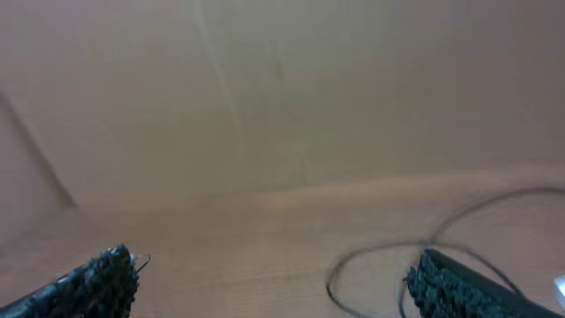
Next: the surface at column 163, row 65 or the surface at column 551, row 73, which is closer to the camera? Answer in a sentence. Looking at the surface at column 163, row 65 and the surface at column 551, row 73, the camera sits closer to the surface at column 551, row 73.
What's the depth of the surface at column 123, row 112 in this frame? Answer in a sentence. From where the picture was taken, the surface at column 123, row 112 is about 76.0 centimeters away.
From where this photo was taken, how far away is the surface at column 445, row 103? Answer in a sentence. The surface at column 445, row 103 has a depth from the camera of 56.6 centimeters.
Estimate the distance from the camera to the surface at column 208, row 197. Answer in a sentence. From where the picture was taken, the surface at column 208, row 197 is about 79.7 centimeters away.
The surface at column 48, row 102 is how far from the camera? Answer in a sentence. The picture puts the surface at column 48, row 102 at a depth of 80.7 centimeters.
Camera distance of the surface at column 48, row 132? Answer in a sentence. Relative to the camera, the surface at column 48, row 132 sits at a depth of 86.3 centimeters.
